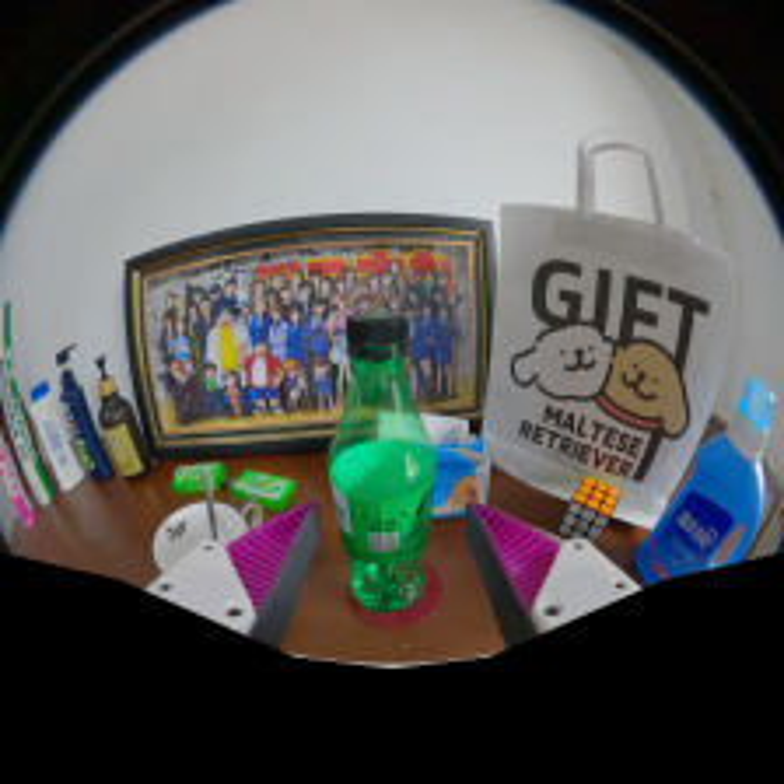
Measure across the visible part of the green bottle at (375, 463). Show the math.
Physical size ≈ 5.7 cm
Opposite edges: (330, 463), (435, 463)
Apparent size = 435 - 330 = 105 px
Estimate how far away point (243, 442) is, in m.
0.436
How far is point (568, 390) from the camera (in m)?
0.312
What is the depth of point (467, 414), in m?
0.505
